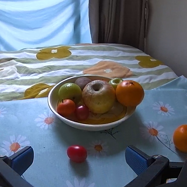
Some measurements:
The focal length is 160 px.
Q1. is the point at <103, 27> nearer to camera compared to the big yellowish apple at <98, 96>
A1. Nope.

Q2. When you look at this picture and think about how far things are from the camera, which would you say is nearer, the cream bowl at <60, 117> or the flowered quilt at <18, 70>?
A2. Going with the cream bowl.

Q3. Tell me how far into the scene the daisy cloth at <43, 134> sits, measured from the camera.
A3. Maybe 11.8 in.

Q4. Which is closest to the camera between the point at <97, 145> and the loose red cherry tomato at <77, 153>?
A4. the loose red cherry tomato at <77, 153>

